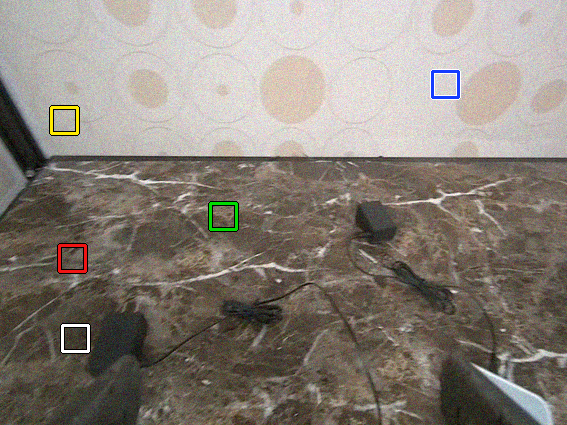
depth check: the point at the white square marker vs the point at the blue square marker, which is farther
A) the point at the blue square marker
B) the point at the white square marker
A)
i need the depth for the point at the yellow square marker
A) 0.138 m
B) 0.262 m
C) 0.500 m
C)
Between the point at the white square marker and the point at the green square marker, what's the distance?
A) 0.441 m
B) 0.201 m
B)
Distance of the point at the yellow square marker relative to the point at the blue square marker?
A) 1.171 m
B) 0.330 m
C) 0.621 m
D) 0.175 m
C)
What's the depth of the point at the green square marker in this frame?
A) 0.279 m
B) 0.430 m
B)
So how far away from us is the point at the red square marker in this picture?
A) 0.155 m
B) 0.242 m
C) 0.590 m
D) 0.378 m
D)
